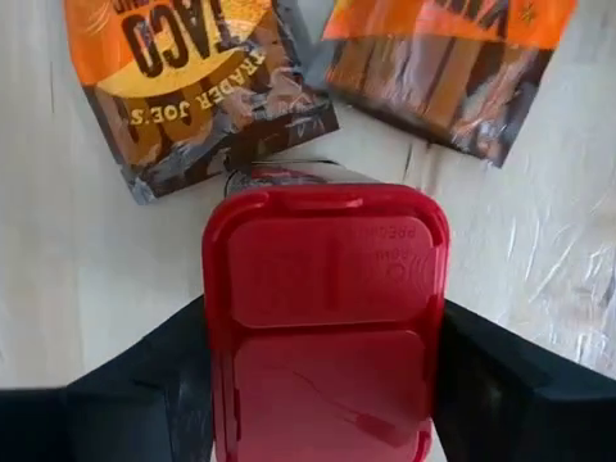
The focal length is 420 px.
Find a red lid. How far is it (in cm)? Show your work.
Location: (327, 254)
Opposite edges: (209, 323), (439, 323)
Apparent span = 439 − 209 = 230 px
Real span ≈ 4.4 cm
Distance = focal length × real span / apparent span = 420 × 4.4 / 230 = 8.0 cm
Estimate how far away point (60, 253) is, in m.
0.162
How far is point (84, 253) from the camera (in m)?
0.162
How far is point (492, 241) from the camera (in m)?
0.168
